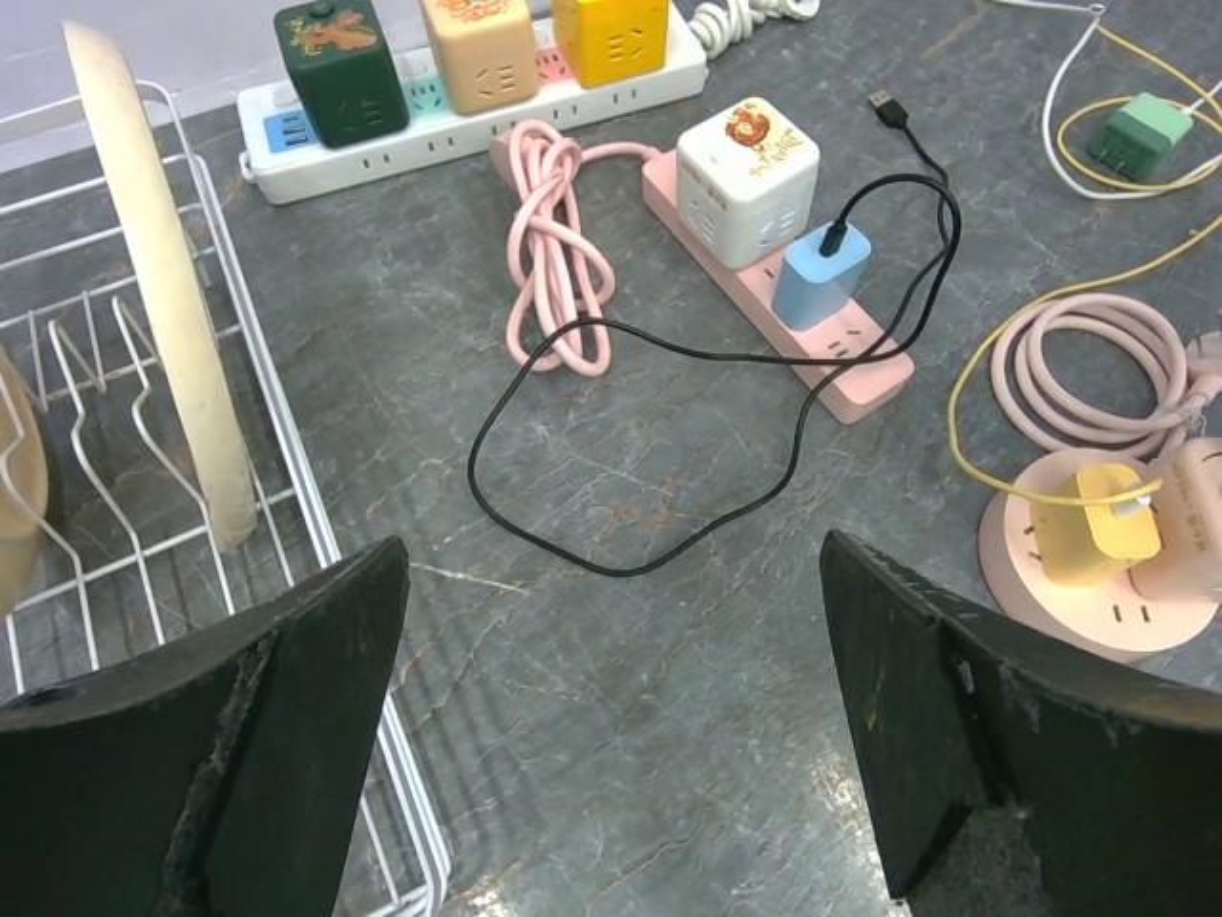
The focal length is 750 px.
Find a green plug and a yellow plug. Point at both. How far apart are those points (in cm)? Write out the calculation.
Green plug: pixel (1142, 132), depth ≈ 46.7 cm
Yellow plug: pixel (613, 39), depth ≈ 45.4 cm
Gap in the image plane ≈ 33.8 cm
Depth gap = 46.7 - 45.4 = 1.3 cm
Straight-line distance = √(gap in the image plane² + depth gap²) = √(33.8² + 1.3²) = 33.8 cm
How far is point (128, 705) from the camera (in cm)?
6.9
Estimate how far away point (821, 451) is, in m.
0.399
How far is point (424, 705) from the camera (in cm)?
34.3
